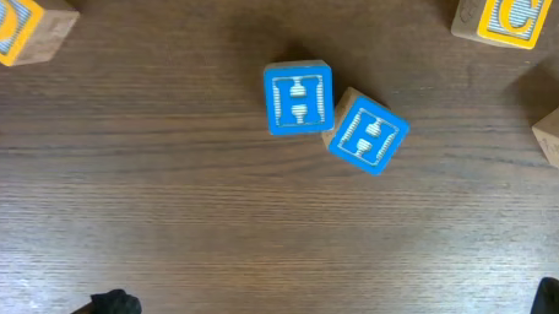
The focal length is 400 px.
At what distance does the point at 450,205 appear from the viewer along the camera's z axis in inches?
9.12

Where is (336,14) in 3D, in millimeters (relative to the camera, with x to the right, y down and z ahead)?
(29, -72, 200)

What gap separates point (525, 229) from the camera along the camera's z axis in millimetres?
236

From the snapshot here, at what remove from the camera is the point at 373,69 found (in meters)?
0.208

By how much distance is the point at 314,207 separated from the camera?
0.233 meters

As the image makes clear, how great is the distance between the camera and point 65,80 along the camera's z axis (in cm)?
21.3

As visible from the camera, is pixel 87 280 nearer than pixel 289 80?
No

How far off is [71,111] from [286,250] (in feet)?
0.456

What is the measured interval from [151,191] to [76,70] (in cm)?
7.2

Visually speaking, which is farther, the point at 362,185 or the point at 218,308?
the point at 218,308

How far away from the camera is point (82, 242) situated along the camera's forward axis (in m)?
0.241

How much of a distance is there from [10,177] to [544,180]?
0.306 m

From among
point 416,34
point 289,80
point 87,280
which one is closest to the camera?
point 289,80

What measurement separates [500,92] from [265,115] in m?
0.131

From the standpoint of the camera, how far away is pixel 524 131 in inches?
8.54

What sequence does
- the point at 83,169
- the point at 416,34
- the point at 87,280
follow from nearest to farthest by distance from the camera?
the point at 416,34, the point at 83,169, the point at 87,280

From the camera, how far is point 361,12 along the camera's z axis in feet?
0.657

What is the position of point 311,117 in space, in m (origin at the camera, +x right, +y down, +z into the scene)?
(0.016, -0.018, 0.185)

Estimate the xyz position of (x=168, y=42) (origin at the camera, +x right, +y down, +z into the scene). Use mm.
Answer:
(-54, -57, 206)

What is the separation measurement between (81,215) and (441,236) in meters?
0.213

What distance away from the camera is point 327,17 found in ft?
0.660

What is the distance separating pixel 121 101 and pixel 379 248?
0.552 ft
